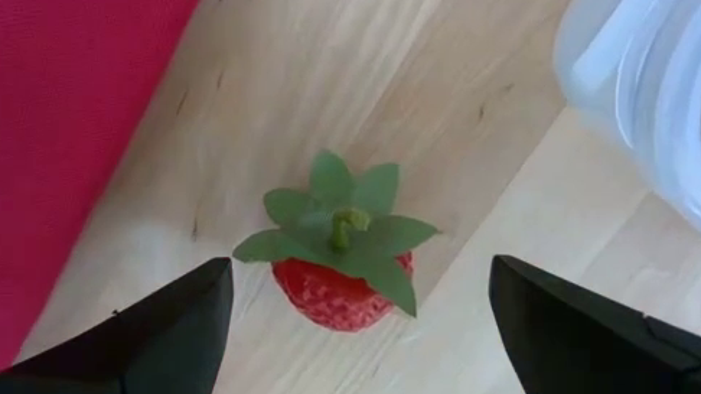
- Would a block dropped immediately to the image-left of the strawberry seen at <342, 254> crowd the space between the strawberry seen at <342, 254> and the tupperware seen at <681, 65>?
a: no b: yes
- a
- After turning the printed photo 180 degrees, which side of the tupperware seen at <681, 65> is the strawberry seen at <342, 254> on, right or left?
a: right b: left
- a
